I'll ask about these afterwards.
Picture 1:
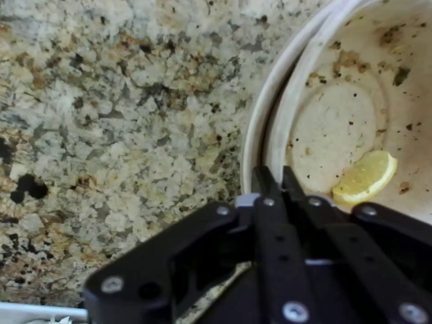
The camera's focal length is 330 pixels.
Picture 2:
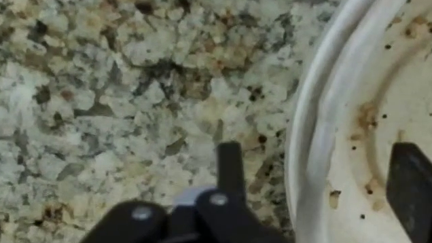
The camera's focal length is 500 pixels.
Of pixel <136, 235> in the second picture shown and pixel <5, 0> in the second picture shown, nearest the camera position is pixel <136, 235> in the second picture shown.
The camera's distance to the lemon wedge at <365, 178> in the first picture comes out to 26 centimetres.
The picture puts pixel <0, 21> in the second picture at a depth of 22 centimetres.
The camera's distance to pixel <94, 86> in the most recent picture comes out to 23 centimetres.
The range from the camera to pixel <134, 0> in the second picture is 22 centimetres.
